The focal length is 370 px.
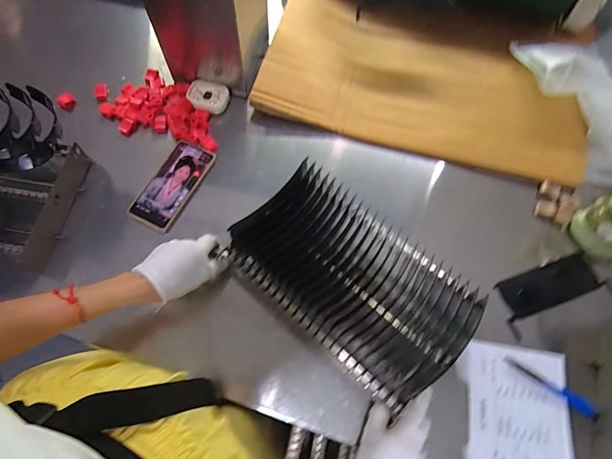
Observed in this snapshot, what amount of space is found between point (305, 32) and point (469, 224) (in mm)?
464

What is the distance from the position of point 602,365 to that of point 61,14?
3.730ft

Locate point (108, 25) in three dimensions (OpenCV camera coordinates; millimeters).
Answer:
(-452, -464, 808)

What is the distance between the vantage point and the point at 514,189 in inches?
25.71

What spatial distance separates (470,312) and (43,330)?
563mm

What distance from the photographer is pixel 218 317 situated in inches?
28.20

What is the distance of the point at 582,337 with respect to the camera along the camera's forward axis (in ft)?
1.874

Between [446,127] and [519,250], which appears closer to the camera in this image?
[519,250]

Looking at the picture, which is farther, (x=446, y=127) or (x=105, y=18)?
(x=105, y=18)

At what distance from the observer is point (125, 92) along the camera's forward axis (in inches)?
25.63

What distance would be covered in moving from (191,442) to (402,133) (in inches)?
22.65

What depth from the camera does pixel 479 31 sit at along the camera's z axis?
0.734 m

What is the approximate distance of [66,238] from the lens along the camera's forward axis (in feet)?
1.861

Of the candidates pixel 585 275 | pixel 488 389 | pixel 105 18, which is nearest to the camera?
pixel 488 389

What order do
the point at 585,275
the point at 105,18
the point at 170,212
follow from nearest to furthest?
the point at 170,212 → the point at 585,275 → the point at 105,18

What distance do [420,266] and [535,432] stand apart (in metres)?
0.257

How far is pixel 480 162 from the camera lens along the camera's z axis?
67.1 cm

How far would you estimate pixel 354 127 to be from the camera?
678 mm

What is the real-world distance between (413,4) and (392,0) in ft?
0.131

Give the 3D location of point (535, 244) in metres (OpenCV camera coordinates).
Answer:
(0.353, 0.023, 0.612)

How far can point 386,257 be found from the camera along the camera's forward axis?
62.1 centimetres

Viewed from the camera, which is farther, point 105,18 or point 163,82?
point 105,18

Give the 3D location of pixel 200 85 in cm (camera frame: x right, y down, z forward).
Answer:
(-19.9, -26.9, 67.6)
